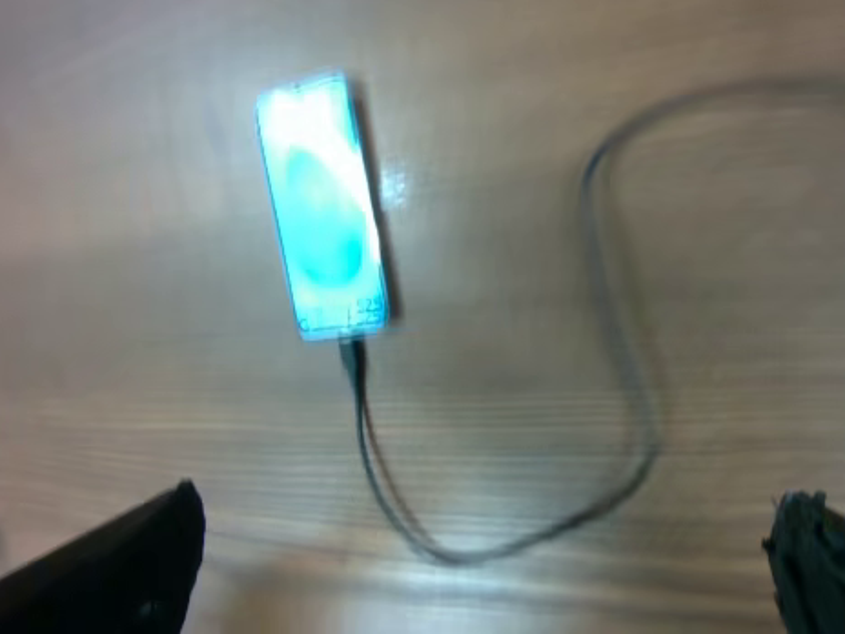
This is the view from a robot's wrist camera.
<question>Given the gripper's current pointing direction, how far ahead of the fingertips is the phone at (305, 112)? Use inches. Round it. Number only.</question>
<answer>11</answer>
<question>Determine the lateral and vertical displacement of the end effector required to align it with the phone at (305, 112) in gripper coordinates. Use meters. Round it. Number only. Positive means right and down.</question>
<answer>-0.11, -0.03</answer>
